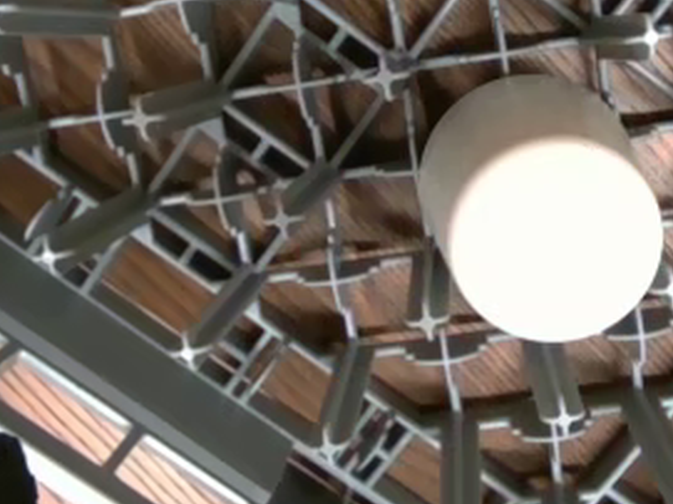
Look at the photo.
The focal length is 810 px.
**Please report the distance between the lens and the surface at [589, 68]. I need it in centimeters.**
about 29.6 cm

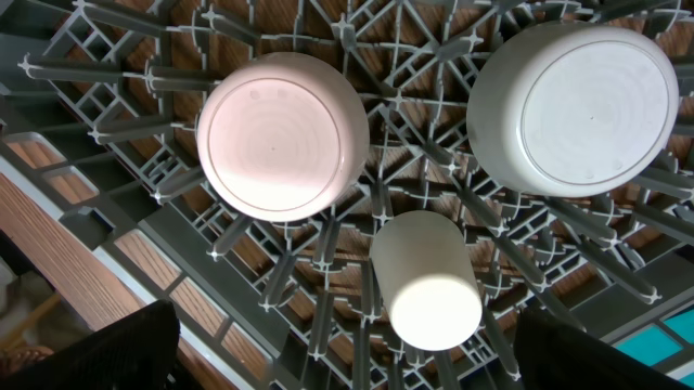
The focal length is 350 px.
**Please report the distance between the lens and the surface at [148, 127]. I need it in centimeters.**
about 26.6 cm

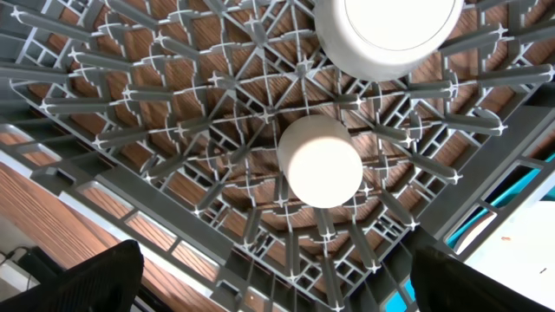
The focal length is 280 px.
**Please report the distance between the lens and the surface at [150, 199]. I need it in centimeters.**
about 30.6 cm

